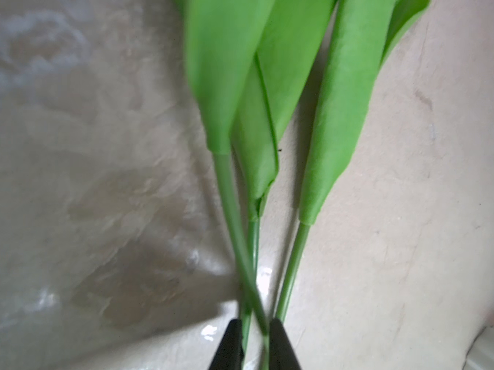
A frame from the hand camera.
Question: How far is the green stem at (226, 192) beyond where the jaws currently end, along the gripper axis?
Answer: About 9 millimetres.

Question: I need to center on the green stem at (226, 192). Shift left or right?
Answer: Left.

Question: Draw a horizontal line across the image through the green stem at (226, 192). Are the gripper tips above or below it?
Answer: Below.

